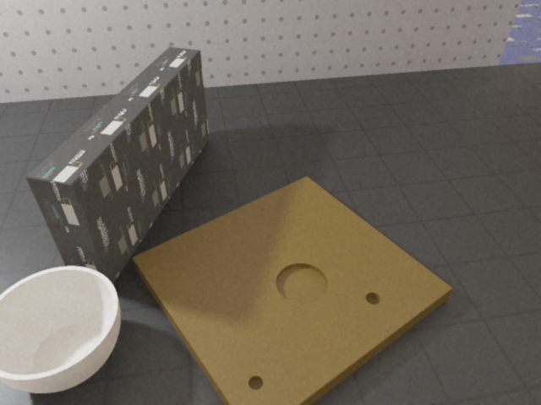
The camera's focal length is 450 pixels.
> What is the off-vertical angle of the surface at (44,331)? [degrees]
39
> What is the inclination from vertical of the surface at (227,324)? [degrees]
90
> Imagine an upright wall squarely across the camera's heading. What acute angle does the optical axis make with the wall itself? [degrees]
49
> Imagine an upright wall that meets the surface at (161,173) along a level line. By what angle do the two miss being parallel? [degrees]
0
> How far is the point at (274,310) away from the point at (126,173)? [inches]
6
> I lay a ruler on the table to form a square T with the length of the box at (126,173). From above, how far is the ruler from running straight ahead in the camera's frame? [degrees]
76
